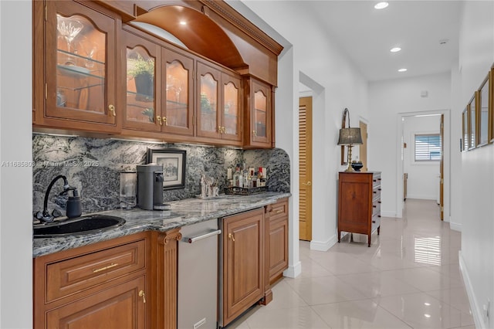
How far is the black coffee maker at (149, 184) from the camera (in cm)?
218.9
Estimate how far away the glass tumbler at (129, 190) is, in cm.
218.2
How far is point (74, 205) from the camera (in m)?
1.783
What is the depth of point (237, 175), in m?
3.326
